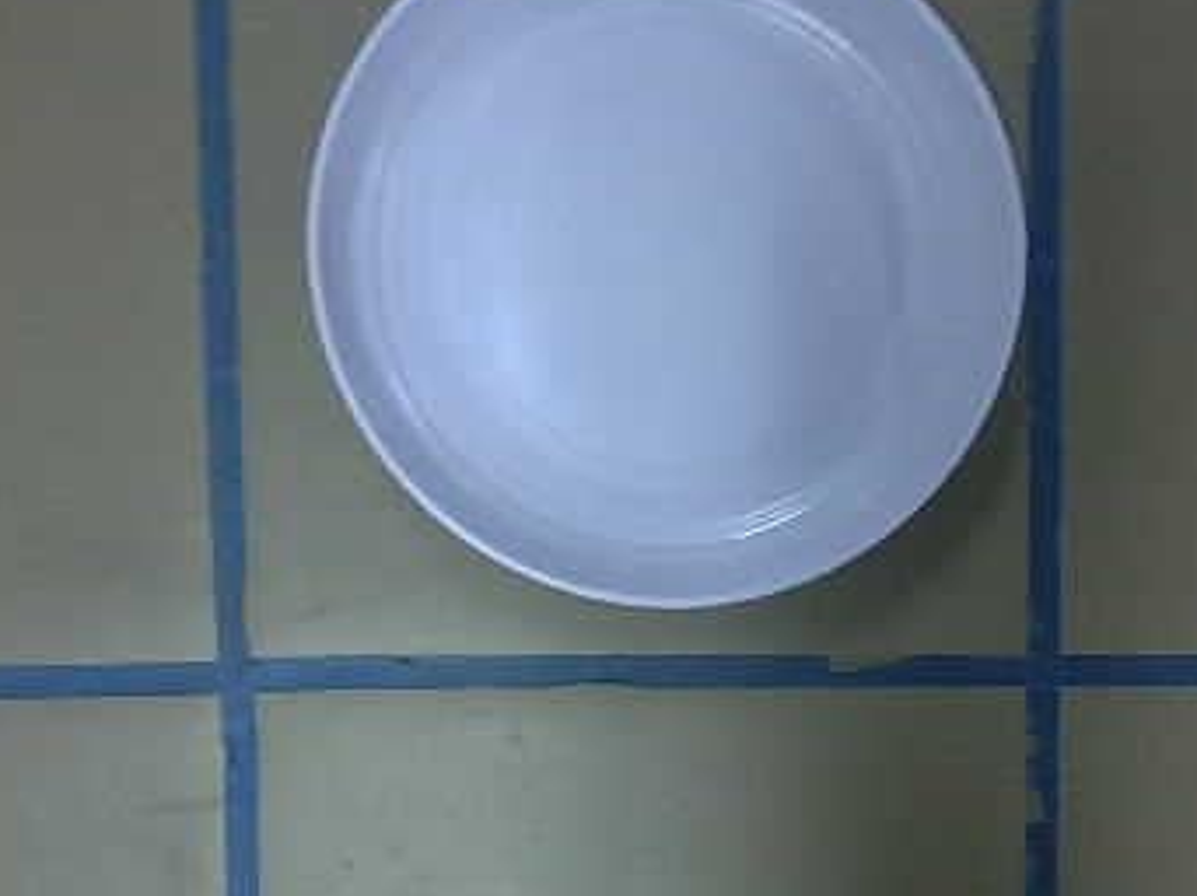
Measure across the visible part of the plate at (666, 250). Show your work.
True size ≈ 20.2 cm
Edge pixels: (309, 246), (1023, 246)
Size in the image = 1023 - 309 = 714 px
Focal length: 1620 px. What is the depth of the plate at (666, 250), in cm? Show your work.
Distance = focal length × true size / size in the image = 1620 × 20.2 / 714 = 45.8 cm
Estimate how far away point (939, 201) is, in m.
0.468
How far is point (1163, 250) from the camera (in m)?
0.485
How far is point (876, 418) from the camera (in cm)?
47.7
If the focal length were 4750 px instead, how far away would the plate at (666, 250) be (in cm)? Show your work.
Distance = focal length × true size / size in the image = 4750 × 20.2 / 714 = 134.4 cm
